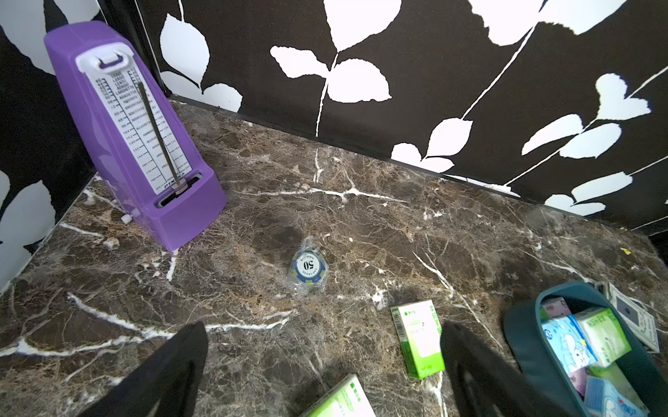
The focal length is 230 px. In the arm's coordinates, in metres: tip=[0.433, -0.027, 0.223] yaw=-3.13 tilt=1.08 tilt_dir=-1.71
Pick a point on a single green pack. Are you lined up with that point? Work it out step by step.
Single green pack: pixel (420, 339)
Spot straight below the gripper: (279, 358)
Error right in the picture ≈ 0.161 m
Error up in the picture ≈ 0.018 m
Picture right, in the arm's axes = (cos(yaw), sin(yaw)) = (cos(-3.13), sin(-3.13)) = (-1.000, -0.012)
Picture up, in the arm's axes = (-sin(yaw), cos(yaw)) = (0.012, -1.000)
Move = error right * picture right + error up * picture up = 0.161 * (-1.000, -0.012) + 0.018 * (0.012, -1.000) = (-0.161, -0.020) m
New position = tip + move = (0.433, -0.027) + (-0.161, -0.020) = (0.272, -0.047) m
Length of the move = sqrt((-0.161)^2 + (-0.020)^2) = 0.162 m
Lined up (within 0.02 m)? 0.162 >= 0.02, so no
